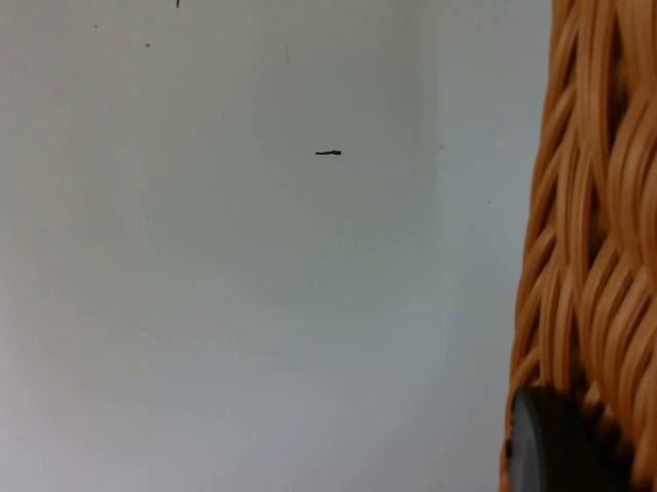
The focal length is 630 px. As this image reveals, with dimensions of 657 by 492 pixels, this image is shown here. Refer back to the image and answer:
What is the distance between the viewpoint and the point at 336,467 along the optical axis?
37.0cm

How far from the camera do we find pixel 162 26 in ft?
0.925

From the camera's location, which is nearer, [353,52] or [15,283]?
[15,283]

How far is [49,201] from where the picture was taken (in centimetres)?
27.9

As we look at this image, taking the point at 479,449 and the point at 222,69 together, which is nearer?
the point at 222,69

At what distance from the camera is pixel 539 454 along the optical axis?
0.112 m

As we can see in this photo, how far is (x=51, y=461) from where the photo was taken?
0.995 ft

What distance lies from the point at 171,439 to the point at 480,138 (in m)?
0.235

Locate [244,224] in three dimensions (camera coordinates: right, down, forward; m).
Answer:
(-0.044, -0.016, 0.316)

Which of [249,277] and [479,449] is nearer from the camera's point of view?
[249,277]

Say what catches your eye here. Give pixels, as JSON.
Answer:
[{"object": "woven wall", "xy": [595, 224]}]

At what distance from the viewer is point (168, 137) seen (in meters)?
0.293

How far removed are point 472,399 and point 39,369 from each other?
25.1cm

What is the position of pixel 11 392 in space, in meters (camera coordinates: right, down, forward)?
(-0.146, 0.061, 0.289)

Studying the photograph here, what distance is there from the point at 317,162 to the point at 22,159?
13.6 centimetres

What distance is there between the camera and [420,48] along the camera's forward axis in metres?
0.334

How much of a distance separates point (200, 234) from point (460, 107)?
0.160 metres

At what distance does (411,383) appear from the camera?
1.241ft
